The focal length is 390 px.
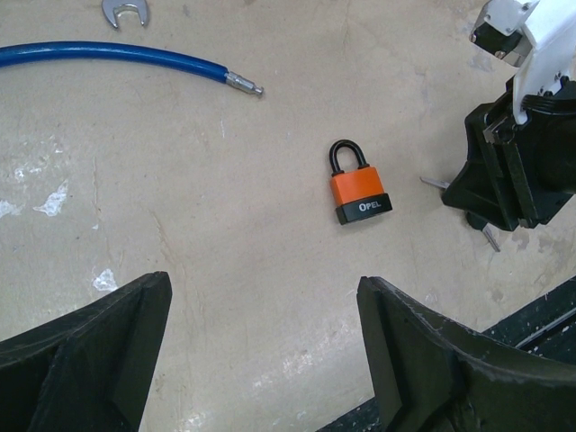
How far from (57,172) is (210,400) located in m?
0.209

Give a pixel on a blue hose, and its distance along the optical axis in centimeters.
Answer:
(68, 54), 29.4 centimeters

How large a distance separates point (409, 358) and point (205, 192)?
248mm

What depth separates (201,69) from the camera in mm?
317

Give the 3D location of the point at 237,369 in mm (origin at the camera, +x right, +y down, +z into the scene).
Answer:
(-40, 122, 304)

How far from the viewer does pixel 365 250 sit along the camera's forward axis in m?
0.346

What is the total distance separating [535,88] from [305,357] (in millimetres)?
257

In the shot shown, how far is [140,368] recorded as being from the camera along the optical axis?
11.6cm

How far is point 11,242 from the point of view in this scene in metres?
0.273

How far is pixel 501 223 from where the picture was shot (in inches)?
12.23

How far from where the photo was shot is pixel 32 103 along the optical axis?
11.33 inches

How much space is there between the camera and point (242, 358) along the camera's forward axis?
0.306 metres

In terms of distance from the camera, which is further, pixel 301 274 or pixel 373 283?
pixel 301 274

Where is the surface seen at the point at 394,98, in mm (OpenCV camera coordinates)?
(102, -113, 373)

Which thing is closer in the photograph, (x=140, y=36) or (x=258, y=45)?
(x=140, y=36)

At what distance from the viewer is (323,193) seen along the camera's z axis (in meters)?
0.342

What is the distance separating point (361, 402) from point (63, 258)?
0.872 feet

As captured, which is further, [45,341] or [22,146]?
[22,146]
